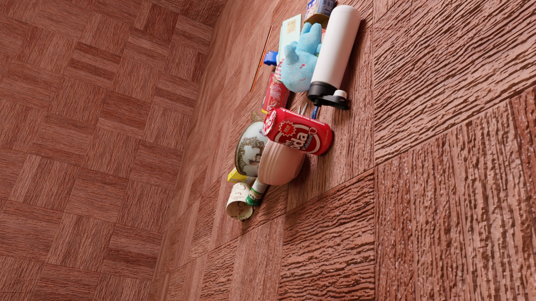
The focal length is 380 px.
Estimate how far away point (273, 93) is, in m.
1.109
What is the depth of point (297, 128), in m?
0.799
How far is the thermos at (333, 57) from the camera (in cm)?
84.4
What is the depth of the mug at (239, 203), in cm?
120.6
